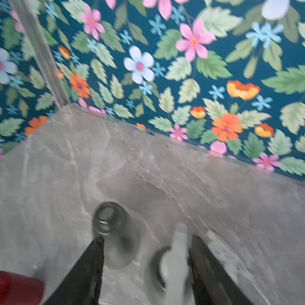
Prompt: Report the horizontal and vertical correction that brings the gripper in line with the small red bottle at (2, 288). Use cm. No need to be exact.
Response: 19 cm left; 17 cm down.

Prompt: Please estimate how far the small red bottle at (2, 288) lies ahead of the gripper tips along its pointing axis. Use cm. No need to be exact.
Response: 6 cm.

